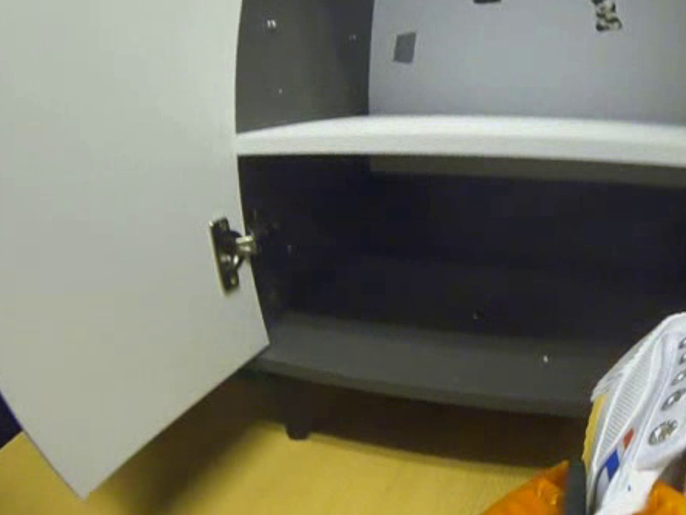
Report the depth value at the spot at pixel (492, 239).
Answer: about 0.584 meters
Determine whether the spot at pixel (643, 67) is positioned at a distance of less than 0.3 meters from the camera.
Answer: no
